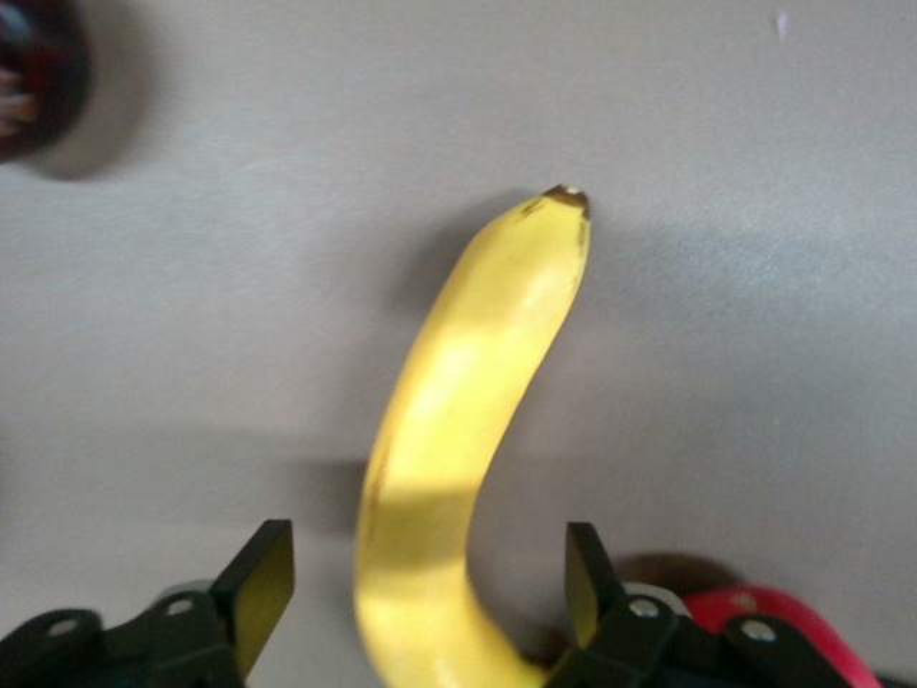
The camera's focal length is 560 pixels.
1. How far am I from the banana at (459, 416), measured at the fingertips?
It's 4.5cm.
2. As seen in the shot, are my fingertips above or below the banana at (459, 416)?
In the shot, the fingertips are below the banana at (459, 416).
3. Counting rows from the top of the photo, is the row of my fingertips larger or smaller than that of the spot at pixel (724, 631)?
The row number is smaller for the fingertips.
